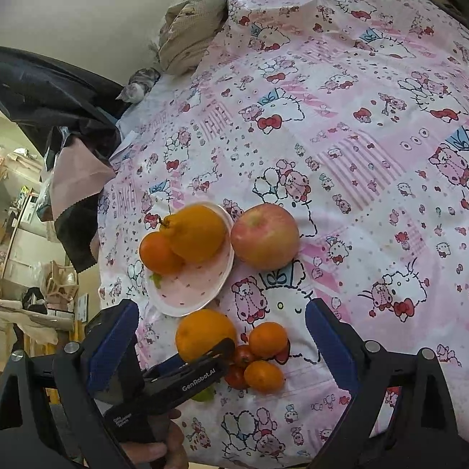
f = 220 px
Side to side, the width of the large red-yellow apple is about 8.1 cm.
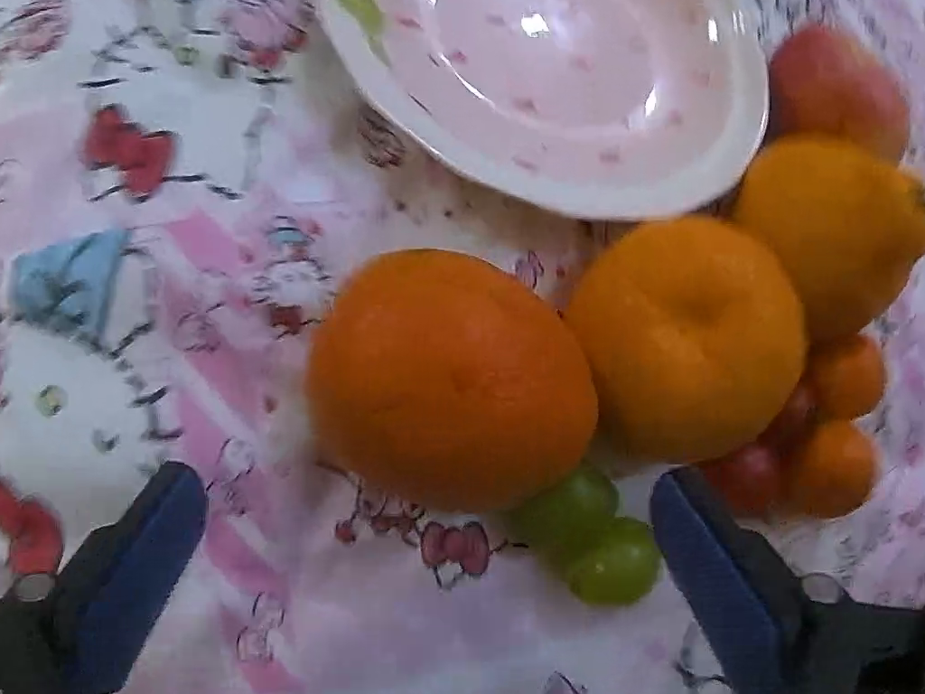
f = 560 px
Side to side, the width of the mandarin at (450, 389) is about 7.5 cm.
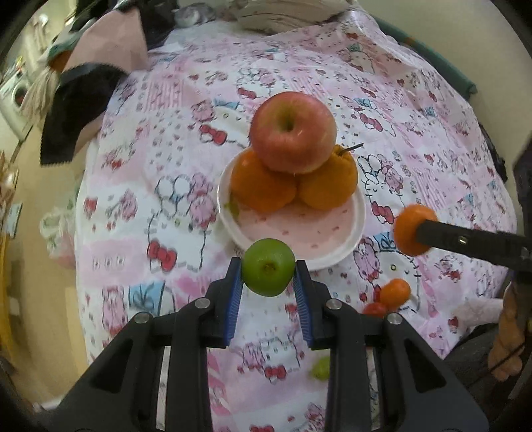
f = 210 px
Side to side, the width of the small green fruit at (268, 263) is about 2.9 cm.
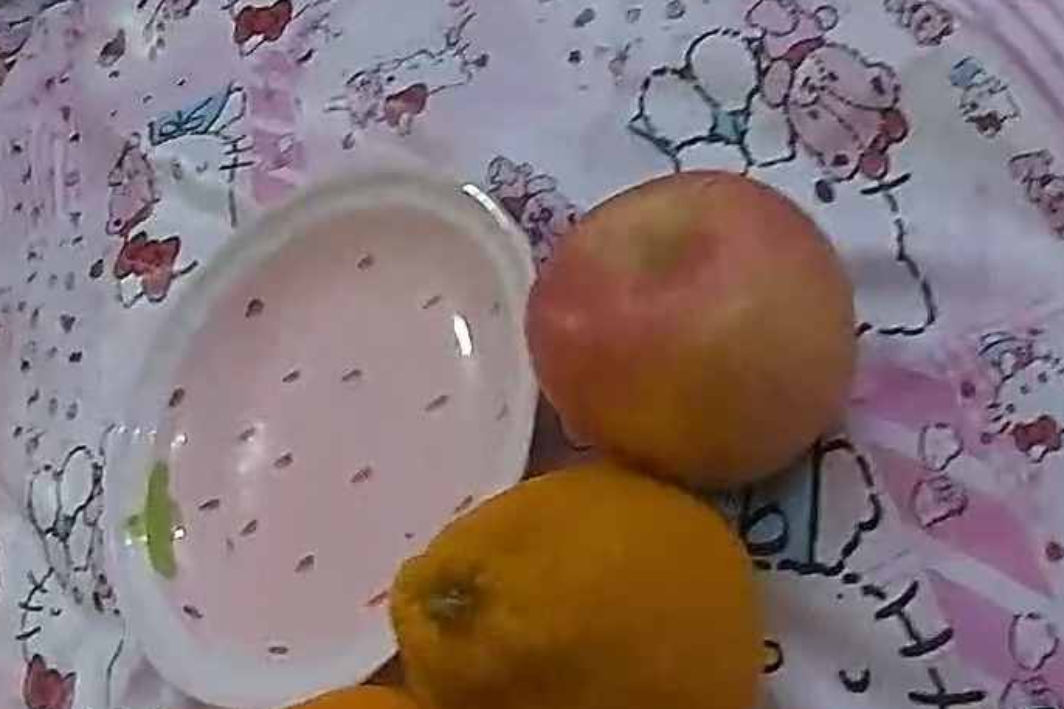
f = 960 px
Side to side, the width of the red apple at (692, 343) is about 7.7 cm.
